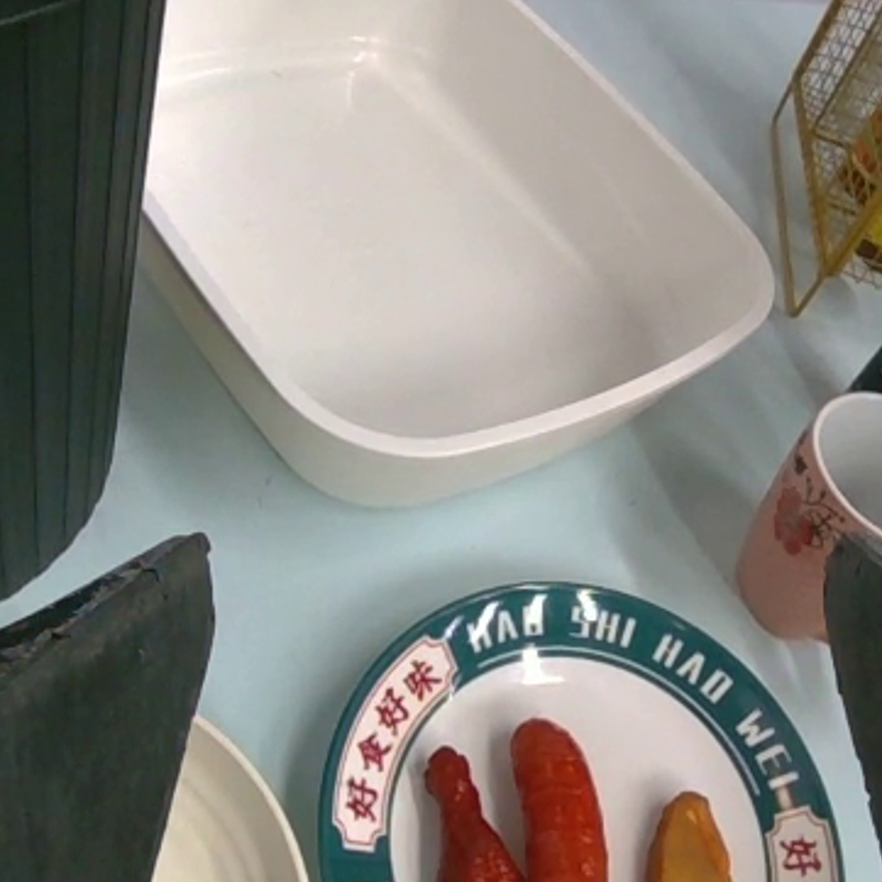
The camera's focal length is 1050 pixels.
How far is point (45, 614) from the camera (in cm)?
11.3
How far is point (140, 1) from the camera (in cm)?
25.1
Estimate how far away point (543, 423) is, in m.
0.42
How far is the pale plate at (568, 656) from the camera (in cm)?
41.3
